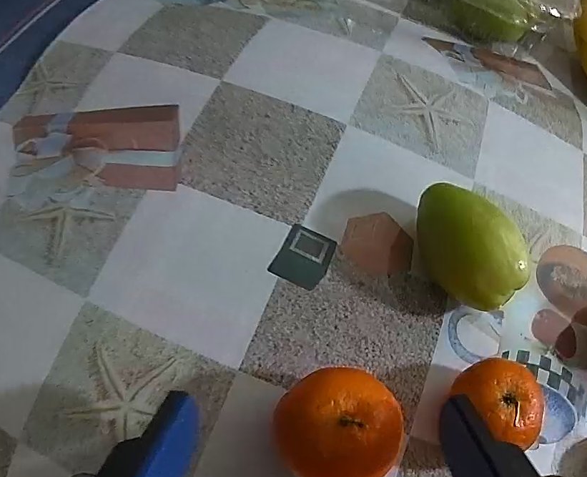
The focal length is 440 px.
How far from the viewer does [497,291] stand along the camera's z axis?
0.144 metres

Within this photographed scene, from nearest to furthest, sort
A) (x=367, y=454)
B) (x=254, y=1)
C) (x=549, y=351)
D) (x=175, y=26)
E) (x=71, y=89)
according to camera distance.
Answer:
(x=367, y=454), (x=549, y=351), (x=71, y=89), (x=175, y=26), (x=254, y=1)

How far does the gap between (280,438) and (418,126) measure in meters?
0.160

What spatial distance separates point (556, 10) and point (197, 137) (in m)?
0.236

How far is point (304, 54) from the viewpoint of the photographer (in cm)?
22.3

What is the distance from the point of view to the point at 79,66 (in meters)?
0.210

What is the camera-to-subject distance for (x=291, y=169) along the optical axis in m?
0.190

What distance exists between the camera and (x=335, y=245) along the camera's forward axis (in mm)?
175

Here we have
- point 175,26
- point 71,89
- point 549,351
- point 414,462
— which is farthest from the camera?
point 175,26

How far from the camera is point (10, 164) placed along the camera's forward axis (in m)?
0.181

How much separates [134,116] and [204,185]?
0.056 m

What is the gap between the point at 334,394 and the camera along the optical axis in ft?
0.386

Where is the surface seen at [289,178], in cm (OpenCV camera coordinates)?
(-0.2, -2.6, 18.7)

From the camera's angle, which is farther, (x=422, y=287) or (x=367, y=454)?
(x=422, y=287)

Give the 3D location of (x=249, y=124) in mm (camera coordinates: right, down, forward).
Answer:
(-21, -53, 198)

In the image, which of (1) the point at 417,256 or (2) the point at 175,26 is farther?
(2) the point at 175,26

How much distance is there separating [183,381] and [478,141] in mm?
180

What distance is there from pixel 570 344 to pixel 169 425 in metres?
0.168

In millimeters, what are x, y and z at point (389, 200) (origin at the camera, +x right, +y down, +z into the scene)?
(41, -17, 187)

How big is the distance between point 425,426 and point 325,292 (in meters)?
0.063

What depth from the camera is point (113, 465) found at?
0.075m

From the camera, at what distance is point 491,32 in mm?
248

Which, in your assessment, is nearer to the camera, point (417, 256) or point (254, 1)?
point (417, 256)
